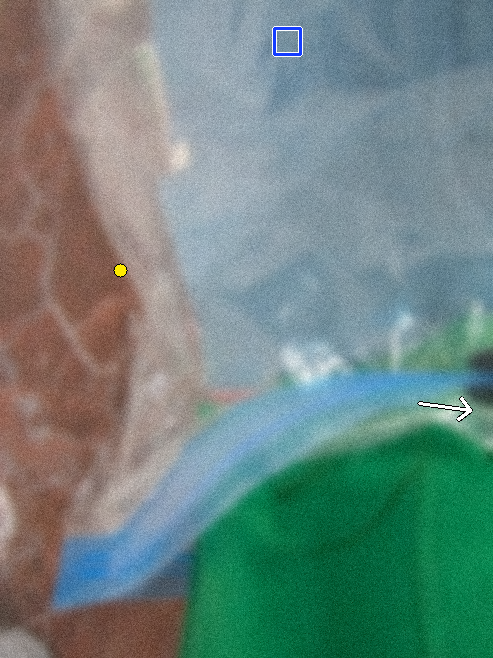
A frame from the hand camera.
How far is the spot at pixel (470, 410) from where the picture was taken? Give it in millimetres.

157

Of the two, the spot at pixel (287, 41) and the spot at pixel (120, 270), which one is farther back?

spot at pixel (120, 270)

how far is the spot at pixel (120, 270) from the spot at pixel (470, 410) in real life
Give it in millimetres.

255

